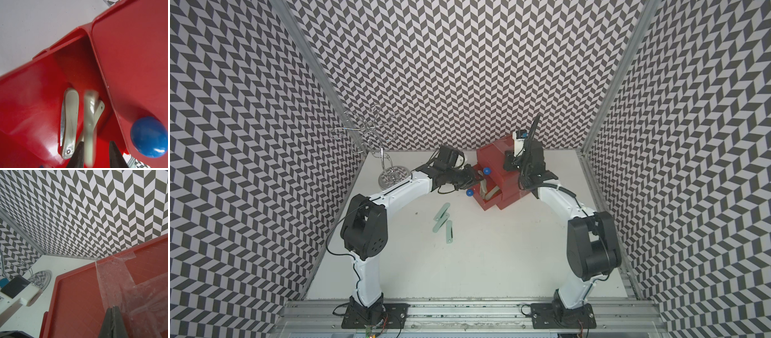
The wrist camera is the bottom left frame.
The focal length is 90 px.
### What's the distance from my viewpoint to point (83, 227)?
Approximately 16.6 in.

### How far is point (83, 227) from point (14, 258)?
21.9 in

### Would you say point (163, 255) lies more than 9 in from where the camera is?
No

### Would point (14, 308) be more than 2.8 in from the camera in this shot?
Yes

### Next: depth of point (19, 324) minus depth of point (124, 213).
The gap is 6.1 in.

